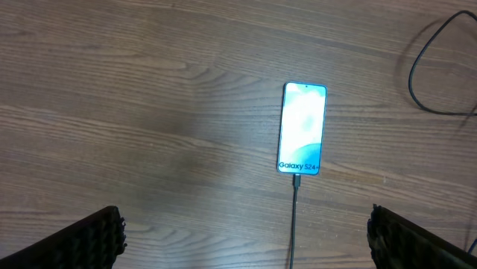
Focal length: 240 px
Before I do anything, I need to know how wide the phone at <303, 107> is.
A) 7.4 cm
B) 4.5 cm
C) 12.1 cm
A)
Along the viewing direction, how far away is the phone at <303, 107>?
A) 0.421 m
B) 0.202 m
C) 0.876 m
A)
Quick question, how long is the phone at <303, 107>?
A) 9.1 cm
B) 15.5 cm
B)
